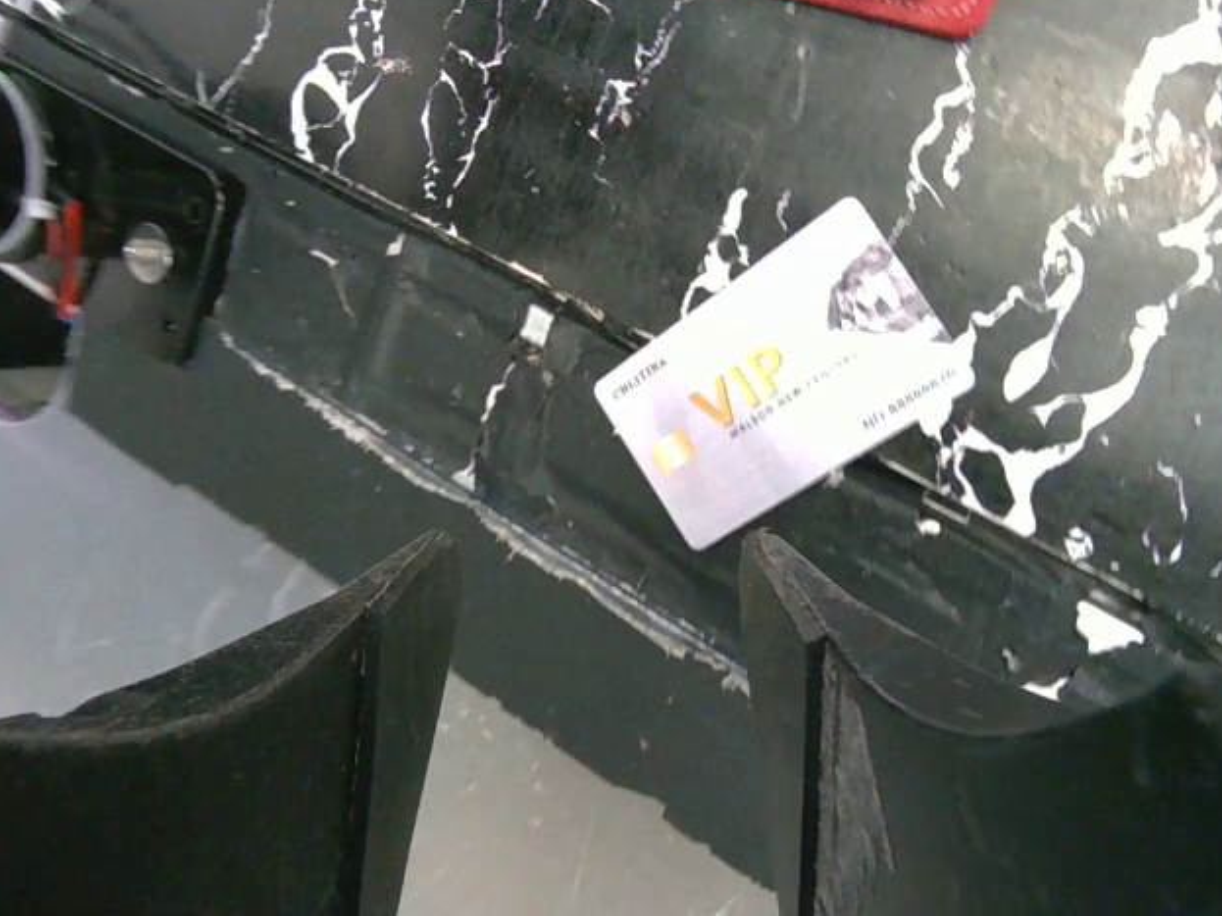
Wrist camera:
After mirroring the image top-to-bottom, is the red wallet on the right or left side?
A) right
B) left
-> A) right
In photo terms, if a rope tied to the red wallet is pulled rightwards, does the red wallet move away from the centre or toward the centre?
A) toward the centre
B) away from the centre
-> B) away from the centre
